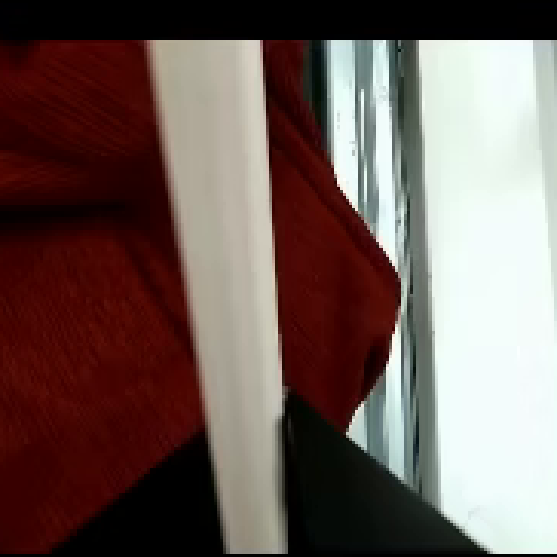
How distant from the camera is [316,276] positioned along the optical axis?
0.836 ft

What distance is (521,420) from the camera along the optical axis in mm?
314

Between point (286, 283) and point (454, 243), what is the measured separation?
103mm

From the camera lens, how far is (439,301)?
1.027 feet

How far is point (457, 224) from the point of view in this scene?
32.2 centimetres

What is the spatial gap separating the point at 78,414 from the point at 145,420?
2.1 cm

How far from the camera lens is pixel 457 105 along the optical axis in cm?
33.4

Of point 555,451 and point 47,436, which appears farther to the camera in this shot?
point 555,451

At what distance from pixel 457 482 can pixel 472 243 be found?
10.2cm

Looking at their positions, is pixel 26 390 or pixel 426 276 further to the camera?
pixel 426 276

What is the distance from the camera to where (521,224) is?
33.1 cm

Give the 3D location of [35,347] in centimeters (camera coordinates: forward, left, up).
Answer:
(22.1, 7.4, -2.1)

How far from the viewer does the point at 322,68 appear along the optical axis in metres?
0.319

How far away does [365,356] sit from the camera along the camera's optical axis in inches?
10.05

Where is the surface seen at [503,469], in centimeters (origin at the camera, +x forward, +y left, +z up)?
(30.7, -9.4, -8.0)

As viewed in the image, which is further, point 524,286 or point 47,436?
point 524,286

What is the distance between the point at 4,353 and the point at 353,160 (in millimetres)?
166

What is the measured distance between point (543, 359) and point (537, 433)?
0.032 m

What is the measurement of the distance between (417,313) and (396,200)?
49 millimetres

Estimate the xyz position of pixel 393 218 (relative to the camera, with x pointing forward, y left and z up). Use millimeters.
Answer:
(314, -48, 25)

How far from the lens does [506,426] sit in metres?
0.311
